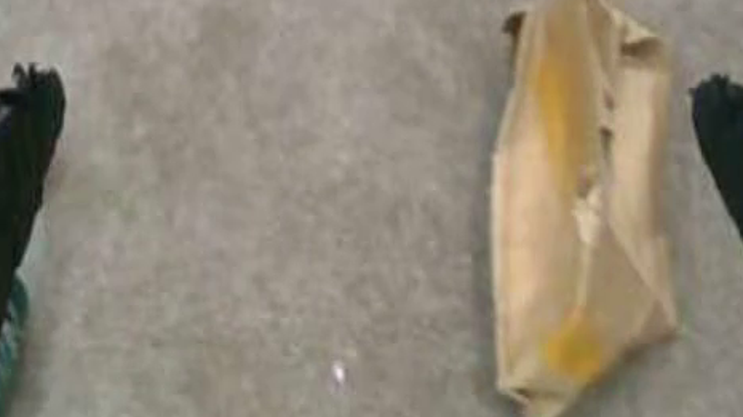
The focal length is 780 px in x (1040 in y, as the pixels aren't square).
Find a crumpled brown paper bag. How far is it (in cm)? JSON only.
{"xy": [582, 214], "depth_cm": 32.3}
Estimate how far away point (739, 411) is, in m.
0.335
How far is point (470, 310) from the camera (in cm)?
38.4
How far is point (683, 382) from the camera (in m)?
0.346
